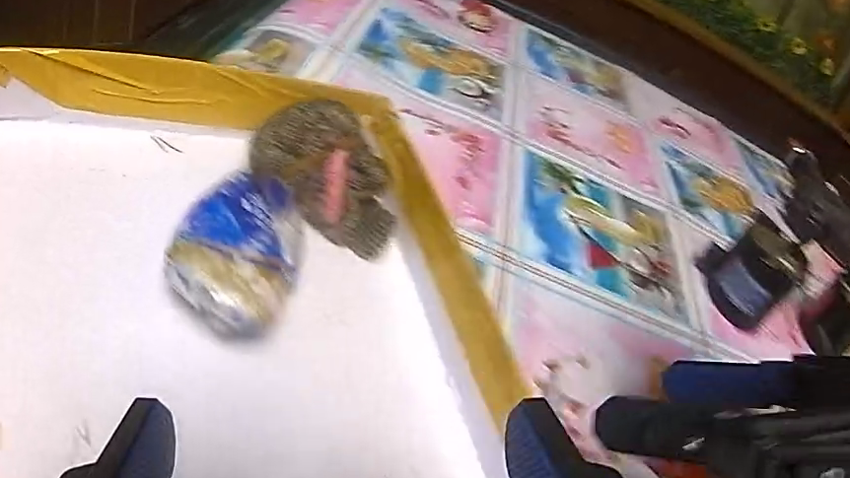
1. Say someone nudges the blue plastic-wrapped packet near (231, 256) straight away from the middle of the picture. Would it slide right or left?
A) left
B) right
A
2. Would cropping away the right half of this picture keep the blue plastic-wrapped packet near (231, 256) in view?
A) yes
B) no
A
